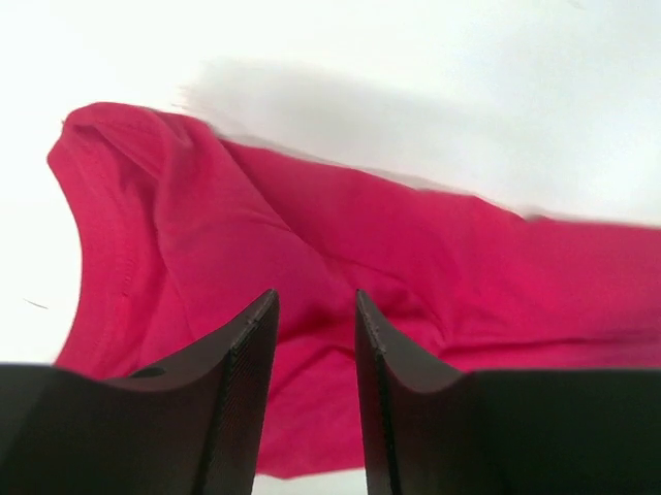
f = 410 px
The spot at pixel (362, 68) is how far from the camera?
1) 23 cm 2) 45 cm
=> 1
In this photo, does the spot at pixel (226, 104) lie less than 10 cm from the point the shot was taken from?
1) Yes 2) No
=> 2
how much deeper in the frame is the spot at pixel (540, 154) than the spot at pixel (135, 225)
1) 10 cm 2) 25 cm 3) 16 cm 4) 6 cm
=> 4
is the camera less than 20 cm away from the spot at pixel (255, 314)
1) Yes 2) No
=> 1
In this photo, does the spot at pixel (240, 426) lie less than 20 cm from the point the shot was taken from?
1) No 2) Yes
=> 2
